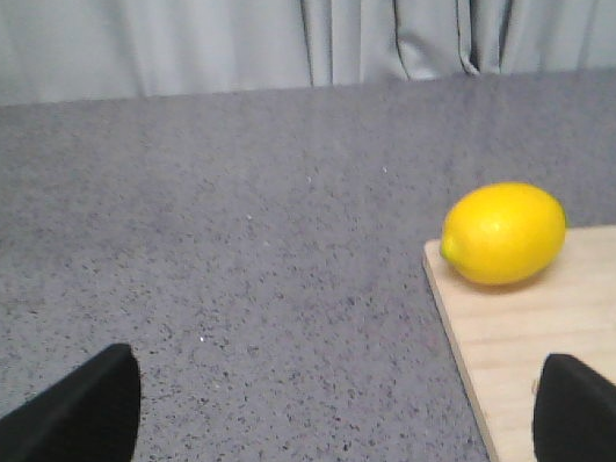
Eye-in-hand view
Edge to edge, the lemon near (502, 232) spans 78 millimeters.
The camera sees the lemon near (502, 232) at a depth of 356 millimeters.
